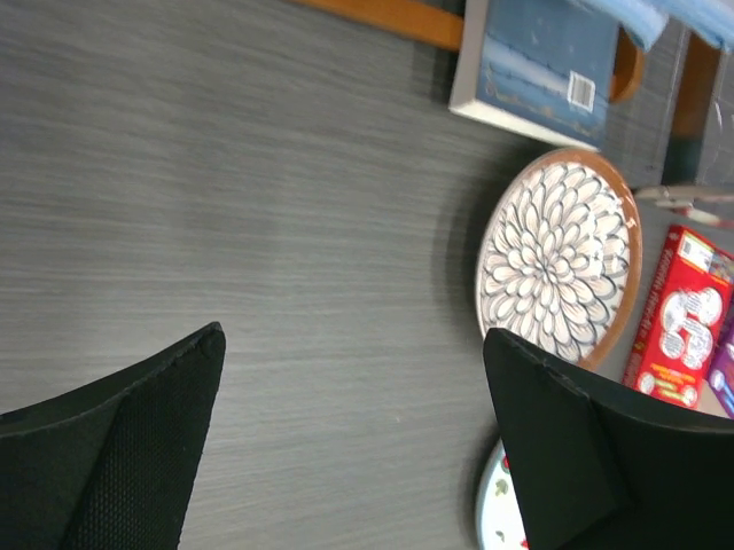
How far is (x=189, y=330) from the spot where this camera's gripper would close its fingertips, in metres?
0.168

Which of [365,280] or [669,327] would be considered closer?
[365,280]

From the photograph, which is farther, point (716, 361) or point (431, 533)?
point (716, 361)

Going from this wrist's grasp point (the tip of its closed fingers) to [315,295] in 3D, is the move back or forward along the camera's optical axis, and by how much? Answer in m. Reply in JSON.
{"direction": "forward", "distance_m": 0.165}

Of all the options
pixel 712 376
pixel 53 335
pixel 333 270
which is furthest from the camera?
pixel 712 376

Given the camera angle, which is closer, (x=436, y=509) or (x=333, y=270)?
(x=333, y=270)

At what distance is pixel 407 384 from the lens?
0.363m

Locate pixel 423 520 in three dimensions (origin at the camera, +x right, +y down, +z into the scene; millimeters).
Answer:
(49, 214, 393)

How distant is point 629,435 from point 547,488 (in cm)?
3.7

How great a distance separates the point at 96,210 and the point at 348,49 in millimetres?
186

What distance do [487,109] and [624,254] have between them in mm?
225

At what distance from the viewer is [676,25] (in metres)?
0.452

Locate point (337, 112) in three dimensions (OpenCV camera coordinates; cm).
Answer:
(-2.0, -11.1, 30.2)

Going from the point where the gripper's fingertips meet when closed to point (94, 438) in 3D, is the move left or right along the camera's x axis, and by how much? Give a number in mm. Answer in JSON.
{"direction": "left", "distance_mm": 42}

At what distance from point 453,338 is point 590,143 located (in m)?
0.194

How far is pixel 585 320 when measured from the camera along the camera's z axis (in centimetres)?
43.4

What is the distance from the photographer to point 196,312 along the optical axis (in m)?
0.278

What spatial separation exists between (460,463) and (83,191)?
1.175 feet

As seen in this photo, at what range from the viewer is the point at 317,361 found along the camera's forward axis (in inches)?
12.67

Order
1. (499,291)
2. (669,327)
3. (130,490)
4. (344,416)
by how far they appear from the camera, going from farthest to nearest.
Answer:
(669,327) > (499,291) > (344,416) > (130,490)

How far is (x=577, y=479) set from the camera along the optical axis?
0.284 ft

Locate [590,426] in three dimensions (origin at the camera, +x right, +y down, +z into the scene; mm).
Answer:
(41, 27, 82)

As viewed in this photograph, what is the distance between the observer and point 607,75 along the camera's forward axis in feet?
1.191

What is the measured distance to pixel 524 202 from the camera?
0.381m

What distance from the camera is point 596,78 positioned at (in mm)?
357

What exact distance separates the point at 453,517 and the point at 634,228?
317 mm

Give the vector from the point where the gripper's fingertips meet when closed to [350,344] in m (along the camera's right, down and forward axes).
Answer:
(-0.010, 0.031, 0.183)
